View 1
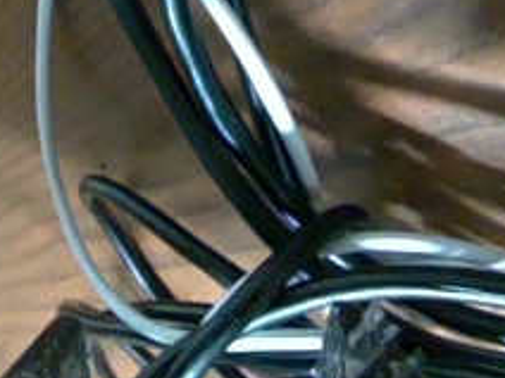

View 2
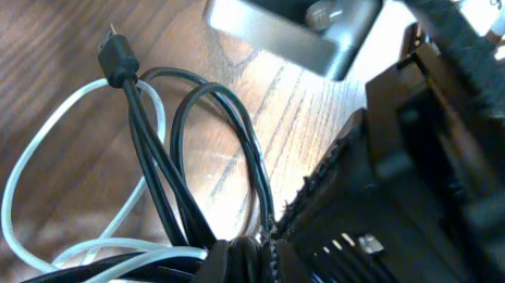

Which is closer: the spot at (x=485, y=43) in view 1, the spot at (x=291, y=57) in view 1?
the spot at (x=485, y=43) in view 1
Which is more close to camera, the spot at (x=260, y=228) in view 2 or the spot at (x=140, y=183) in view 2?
the spot at (x=140, y=183) in view 2
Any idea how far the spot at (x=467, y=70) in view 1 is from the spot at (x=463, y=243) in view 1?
approx. 29 mm
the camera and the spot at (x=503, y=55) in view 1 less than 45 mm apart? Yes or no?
no
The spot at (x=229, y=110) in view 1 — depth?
approx. 122 mm
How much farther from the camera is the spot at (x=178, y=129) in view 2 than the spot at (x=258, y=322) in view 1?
70 mm
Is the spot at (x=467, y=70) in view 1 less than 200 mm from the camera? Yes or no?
yes
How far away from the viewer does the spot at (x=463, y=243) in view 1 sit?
approx. 127 mm
